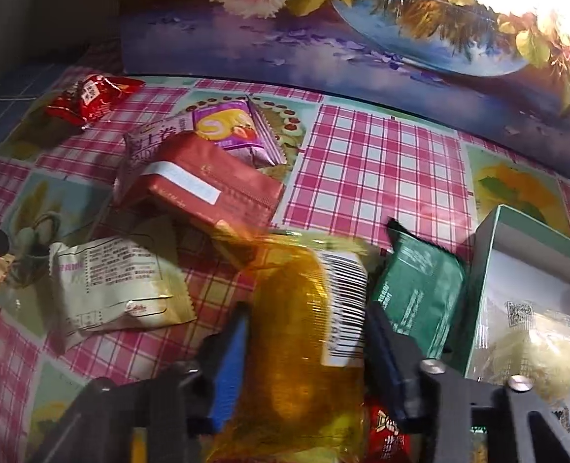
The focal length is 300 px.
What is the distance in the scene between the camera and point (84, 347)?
5.43 inches

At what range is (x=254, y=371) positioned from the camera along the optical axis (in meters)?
0.10

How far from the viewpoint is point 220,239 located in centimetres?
14.8

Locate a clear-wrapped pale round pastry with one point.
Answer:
(542,355)

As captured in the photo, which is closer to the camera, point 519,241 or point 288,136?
point 519,241

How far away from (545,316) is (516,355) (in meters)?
0.03

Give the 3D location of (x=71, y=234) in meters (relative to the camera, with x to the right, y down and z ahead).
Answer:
(-0.151, 0.002, 0.175)

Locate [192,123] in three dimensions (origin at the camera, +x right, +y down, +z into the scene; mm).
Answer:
(-57, -66, 172)

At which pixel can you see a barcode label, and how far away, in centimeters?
(346, 317), 10.4 centimeters

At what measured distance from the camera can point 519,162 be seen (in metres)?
0.21

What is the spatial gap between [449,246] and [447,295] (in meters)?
0.05

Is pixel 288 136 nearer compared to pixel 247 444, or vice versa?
pixel 247 444

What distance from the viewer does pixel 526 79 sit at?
172mm

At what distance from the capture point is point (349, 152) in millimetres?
209

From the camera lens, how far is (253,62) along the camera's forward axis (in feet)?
0.80

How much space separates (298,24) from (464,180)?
0.18 meters

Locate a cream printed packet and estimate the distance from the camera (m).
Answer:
(118, 281), 0.140 m

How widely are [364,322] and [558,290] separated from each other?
0.17 m

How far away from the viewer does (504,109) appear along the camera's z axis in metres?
0.20

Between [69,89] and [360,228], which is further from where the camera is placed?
[69,89]

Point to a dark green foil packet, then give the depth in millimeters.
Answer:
(419, 291), 130 millimeters
